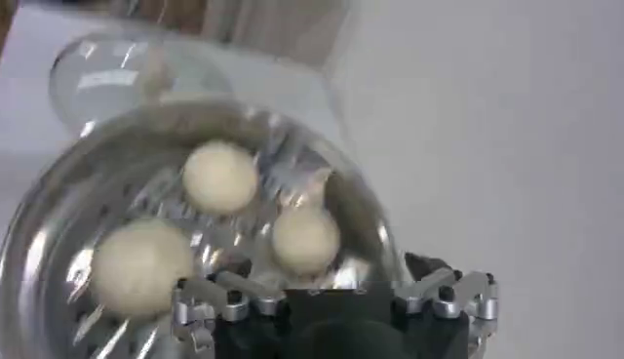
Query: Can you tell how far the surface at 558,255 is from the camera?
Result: 0.362 m.
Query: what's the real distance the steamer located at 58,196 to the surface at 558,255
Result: 0.493 m.
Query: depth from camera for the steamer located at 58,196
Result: 0.231 m.
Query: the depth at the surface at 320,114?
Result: 0.739 m.
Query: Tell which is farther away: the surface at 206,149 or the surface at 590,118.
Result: The surface at 590,118.
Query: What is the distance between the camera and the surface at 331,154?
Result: 0.350 m.
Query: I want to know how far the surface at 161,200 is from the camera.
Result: 0.313 m.
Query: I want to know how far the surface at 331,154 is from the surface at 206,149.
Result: 0.131 m.
